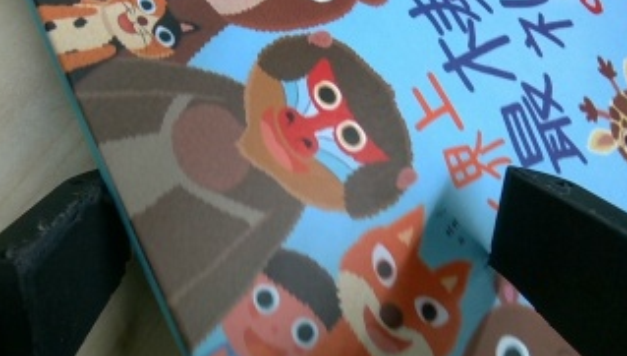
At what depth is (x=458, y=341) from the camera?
0.303 feet

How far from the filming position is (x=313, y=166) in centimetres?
8.9

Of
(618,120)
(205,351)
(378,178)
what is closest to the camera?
(205,351)

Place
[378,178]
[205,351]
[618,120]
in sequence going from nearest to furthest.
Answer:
[205,351], [378,178], [618,120]

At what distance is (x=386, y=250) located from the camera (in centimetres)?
9.1

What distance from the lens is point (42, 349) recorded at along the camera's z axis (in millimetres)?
59

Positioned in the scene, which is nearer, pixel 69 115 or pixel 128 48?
pixel 128 48

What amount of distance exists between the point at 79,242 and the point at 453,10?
110 mm

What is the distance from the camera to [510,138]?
11.3cm

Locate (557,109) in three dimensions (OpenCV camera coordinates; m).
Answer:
(0.069, -0.020, 0.128)

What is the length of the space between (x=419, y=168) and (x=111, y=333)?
0.273 ft

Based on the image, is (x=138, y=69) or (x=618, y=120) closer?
(x=138, y=69)

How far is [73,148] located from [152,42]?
46 mm

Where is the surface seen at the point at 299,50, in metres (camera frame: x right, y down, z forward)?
(-0.003, -0.029, 0.094)

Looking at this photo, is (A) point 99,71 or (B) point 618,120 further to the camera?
(B) point 618,120

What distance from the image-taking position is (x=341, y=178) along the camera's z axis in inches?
3.57

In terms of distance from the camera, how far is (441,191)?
3.93 inches

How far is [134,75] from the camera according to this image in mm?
78

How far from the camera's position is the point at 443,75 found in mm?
109

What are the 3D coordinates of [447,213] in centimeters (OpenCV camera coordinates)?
(3.0, 0.8, 9.9)

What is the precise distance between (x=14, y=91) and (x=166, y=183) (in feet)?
0.212
